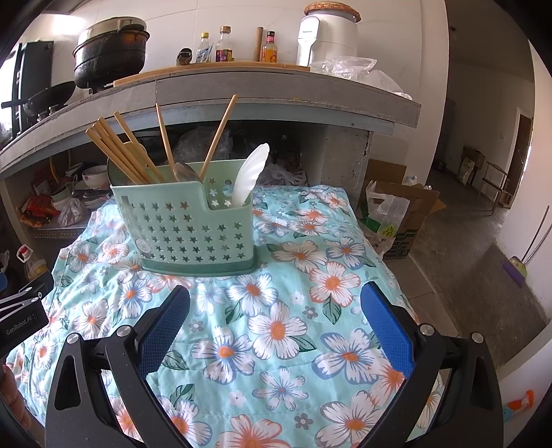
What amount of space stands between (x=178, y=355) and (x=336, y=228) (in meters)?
0.325

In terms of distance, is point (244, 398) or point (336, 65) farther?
point (336, 65)

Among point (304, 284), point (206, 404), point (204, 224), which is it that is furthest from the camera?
point (304, 284)

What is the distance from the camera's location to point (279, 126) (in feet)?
2.298

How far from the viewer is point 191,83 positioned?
1.031ft

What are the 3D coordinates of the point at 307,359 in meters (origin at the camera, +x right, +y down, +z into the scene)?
(0.036, 0.138, 0.188)

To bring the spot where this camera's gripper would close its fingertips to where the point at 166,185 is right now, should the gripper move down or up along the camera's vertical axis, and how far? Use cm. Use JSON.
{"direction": "up", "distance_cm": 8.0}

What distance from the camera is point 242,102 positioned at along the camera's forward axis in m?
0.355

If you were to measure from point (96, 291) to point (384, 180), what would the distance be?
129.5 centimetres

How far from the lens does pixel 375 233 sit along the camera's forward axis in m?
0.673

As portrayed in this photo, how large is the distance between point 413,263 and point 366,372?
1.181 m

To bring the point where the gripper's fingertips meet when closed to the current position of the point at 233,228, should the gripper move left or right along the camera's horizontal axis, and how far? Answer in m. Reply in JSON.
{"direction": "left", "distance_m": 0.048}

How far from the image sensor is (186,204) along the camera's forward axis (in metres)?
0.215

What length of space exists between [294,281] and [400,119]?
452 millimetres

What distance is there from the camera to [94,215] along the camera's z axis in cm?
37.9

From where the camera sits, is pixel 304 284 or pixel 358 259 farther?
pixel 358 259

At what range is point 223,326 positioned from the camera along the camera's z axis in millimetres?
219

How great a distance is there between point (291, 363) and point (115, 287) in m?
0.258

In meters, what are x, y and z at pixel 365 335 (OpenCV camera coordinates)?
(0.105, 0.124, 0.203)

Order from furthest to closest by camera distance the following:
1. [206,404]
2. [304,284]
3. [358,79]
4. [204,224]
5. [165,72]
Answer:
[358,79]
[165,72]
[304,284]
[204,224]
[206,404]

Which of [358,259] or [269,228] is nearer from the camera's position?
[358,259]

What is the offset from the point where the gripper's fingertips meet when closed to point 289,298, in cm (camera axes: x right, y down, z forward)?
(1.9, 5.0, 11.8)

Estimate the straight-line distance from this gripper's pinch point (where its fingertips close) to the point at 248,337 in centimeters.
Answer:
12.3

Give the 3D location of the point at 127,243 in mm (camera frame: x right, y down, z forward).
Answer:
(-251, 28, 302)

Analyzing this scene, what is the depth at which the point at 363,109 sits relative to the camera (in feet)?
1.246

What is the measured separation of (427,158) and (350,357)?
145.7cm

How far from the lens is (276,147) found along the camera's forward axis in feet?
2.481
